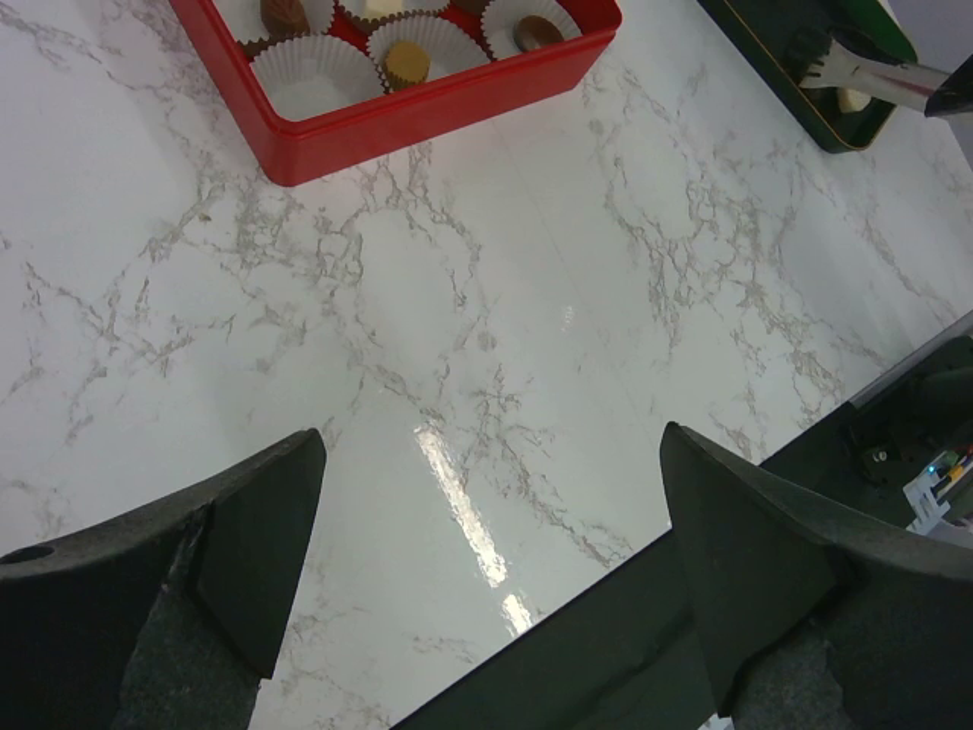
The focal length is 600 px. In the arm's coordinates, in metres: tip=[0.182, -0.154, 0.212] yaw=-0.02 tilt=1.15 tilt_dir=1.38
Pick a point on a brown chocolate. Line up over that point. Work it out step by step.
Brown chocolate: pixel (535, 31)
Spot straight below the gripper: (365, 480)
Error right in the image ≈ 0.101 m
Error up in the image ≈ 0.312 m
Image right, in the arm's axes = (cos(yaw), sin(yaw)) = (cos(-0.02), sin(-0.02)) = (1.000, -0.020)
Image up, in the arm's axes = (-sin(yaw), cos(yaw)) = (0.020, 1.000)
Move = error right × image right + error up × image up = 0.101 × (1.000, -0.020) + 0.312 × (0.020, 1.000) = (0.107, 0.310) m
Goal = tip + move = (0.182, -0.154) + (0.107, 0.310) = (0.289, 0.156) m
Length of the move = √(0.107² + 0.310²) = 0.328 m
Lined up before the move (within 0.02 m)? 0.328 ≥ 0.02, so no
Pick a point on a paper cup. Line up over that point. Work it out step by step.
Paper cup: pixel (312, 75)
Spot straight below the gripper: (365, 480)
Error right in the image ≈ -0.046 m
Error up in the image ≈ 0.240 m
Image right, in the arm's axes = (cos(yaw), sin(yaw)) = (cos(-0.02), sin(-0.02)) = (1.000, -0.020)
Image up, in the arm's axes = (-sin(yaw), cos(yaw)) = (0.020, 1.000)
Move = error right × image right + error up × image up = -0.046 × (1.000, -0.020) + 0.240 × (0.020, 1.000) = (-0.041, 0.241) m
Goal = tip + move = (0.182, -0.154) + (-0.041, 0.241) = (0.141, 0.087) m
Length of the move = √((-0.041)² + 0.241²) = 0.244 m
Lined up before the move (within 0.02 m)? 0.244 ≥ 0.02, so no
